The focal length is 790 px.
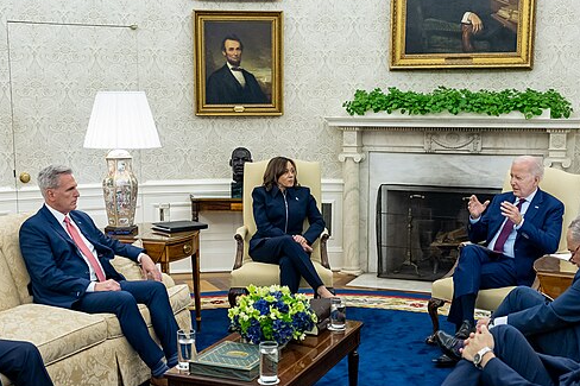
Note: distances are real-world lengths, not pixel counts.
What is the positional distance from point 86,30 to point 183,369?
5.00 meters

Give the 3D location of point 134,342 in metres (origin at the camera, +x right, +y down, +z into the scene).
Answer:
(-0.89, 0.86, 4.54)

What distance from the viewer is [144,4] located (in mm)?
7774

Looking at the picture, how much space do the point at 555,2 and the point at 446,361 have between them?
3.71 metres

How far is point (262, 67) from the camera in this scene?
792 cm

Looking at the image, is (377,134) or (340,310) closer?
(340,310)

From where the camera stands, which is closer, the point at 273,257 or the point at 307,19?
the point at 273,257

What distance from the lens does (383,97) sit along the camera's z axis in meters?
7.47

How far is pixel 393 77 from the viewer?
25.4ft

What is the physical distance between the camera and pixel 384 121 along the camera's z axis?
747 cm

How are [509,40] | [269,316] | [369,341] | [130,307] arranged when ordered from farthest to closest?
[509,40] > [369,341] > [130,307] > [269,316]

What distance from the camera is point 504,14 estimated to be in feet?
23.9

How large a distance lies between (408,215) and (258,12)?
8.04ft

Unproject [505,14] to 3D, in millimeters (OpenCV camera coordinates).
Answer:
(1955, -1610, 7280)

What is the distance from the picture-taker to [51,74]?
750 centimetres

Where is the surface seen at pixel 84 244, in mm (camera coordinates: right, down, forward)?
(-1268, 318, 4914)

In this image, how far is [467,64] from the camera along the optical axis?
7445 mm

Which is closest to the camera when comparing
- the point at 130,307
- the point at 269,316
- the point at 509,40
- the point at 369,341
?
the point at 269,316

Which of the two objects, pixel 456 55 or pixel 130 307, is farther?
pixel 456 55

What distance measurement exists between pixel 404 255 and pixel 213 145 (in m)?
2.20

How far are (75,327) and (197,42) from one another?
4.21 m

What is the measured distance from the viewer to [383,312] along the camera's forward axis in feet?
21.0

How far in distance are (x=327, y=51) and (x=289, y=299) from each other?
15.0 feet
